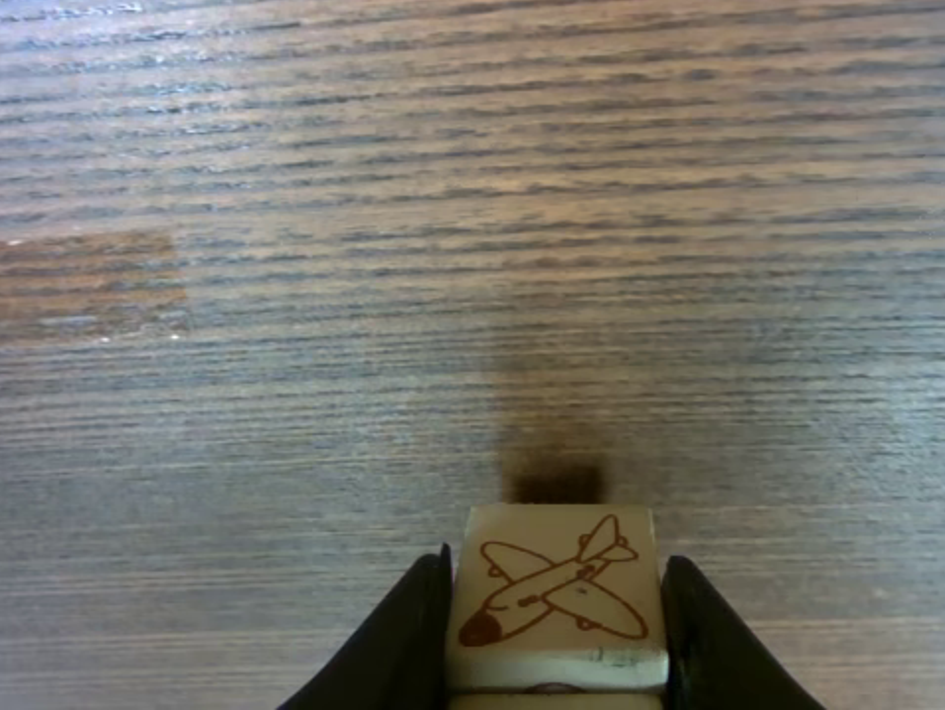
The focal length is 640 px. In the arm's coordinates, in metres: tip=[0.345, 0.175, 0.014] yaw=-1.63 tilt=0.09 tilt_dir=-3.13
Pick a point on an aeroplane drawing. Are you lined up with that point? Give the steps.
Aeroplane drawing: pixel (493, 623)
Going straight down, the gripper lands at: (558, 476)
Error right in the image ≈ -0.008 m
Error up in the image ≈ 0.008 m (measured in the arm's xy plane; from this camera angle, the point appears below the landing spot)
Image right, in the arm's axes = (cos(yaw), sin(yaw)) = (cos(-1.63), sin(-1.63)) = (-0.059, -0.998)
Image up, in the arm's axes = (-sin(yaw), cos(yaw)) = (0.998, -0.059)
Move = error right × image right + error up × image up = -0.008 × (-0.059, -0.998) + 0.008 × (0.998, -0.059) = (0.008, 0.008) m
Target = tip + move = (0.345, 0.175) + (0.008, 0.008) = (0.353, 0.183) m
Distance to move = √(0.008² + 0.008²) = 0.011 m
Lined up (within 0.02 m)? 0.011 < 0.02, so yes
